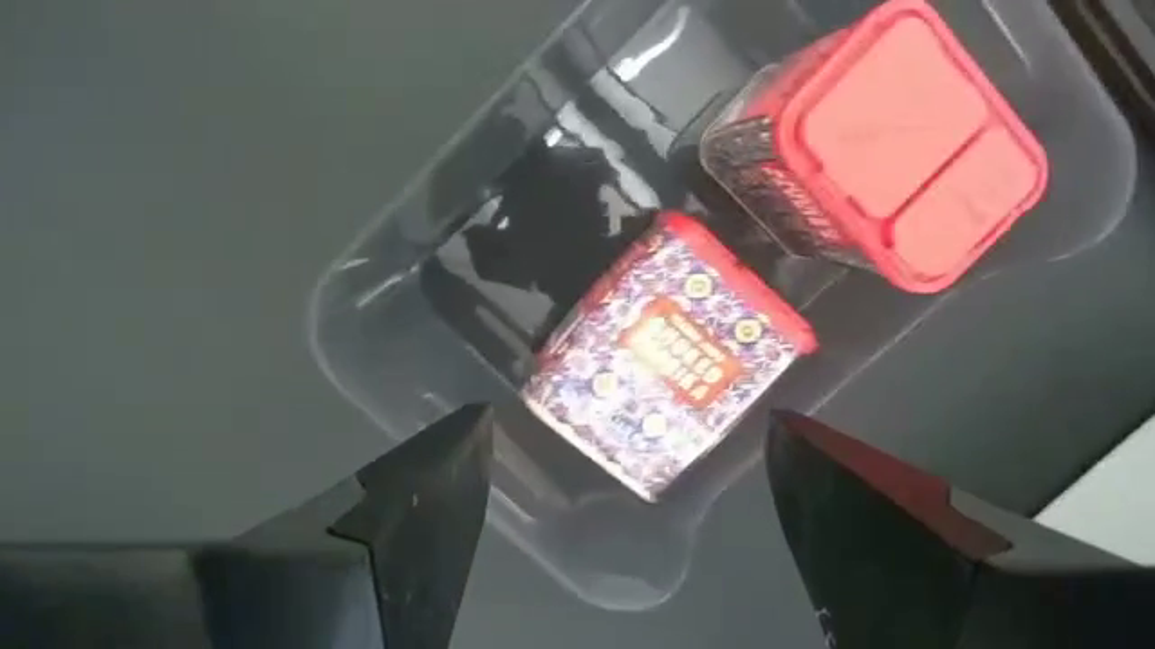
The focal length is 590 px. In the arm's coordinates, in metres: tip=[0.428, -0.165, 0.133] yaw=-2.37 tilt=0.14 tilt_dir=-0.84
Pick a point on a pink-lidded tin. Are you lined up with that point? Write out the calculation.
Pink-lidded tin: pixel (679, 339)
Spot straight below the gripper: (613, 328)
Offset right in the picture ≈ 0.021 m
Offset up in the picture ≈ -0.004 m
Picture right, in the arm's axes = (cos(yaw), sin(yaw)) = (cos(-2.37), sin(-2.37)) = (-0.717, -0.697)
Picture up, in the arm's axes = (-sin(yaw), cos(yaw)) = (0.697, -0.717)
Move = offset right · picture right + offset up · picture up = 0.021 · (-0.717, -0.697) + (-0.004) · (0.697, -0.717) = (-0.018, -0.012) m
New position = tip + move = (0.428, -0.165) + (-0.018, -0.012) = (0.410, -0.177) m
Length of the move = √((-0.018)² + (-0.012)²) = 0.022 m
Lined up (within 0.02 m)? 0.022 ≥ 0.02, so no
